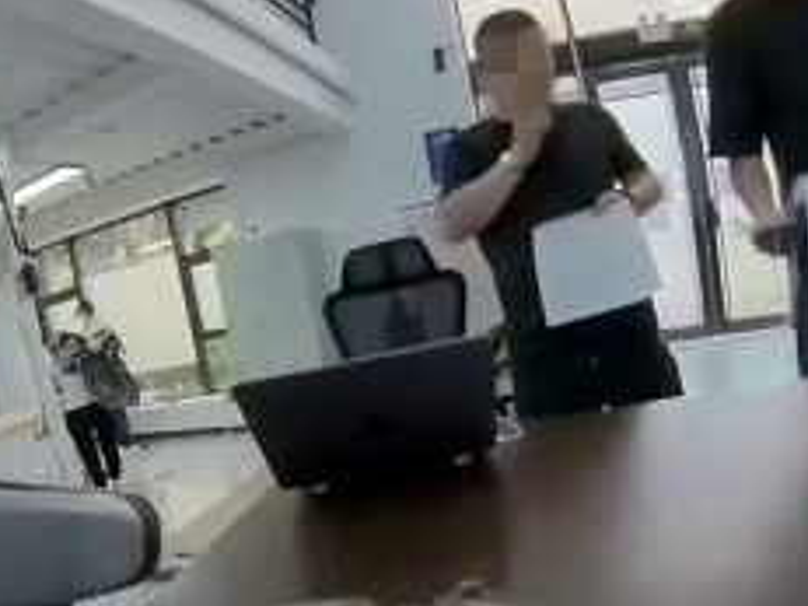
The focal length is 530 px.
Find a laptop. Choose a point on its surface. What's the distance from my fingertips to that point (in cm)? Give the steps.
Where the fingertips would meet: pixel (378, 579), depth ≈ 10.7 cm
Laptop: pixel (400, 415), depth ≈ 61.7 cm
Ahead = object depth - fingertip depth = 61.7 - 10.7 = 51.0 cm
Right of the fingertips ≈ -0.6 cm
Down from the fingertips ≈ 4.7 cm
Total distance = √(ahead² + right² + down²) = √(51.0² + (-0.6)² + 4.7²) = 51.2 cm
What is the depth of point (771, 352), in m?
3.426
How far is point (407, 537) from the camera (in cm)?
56.3
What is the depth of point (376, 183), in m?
4.056
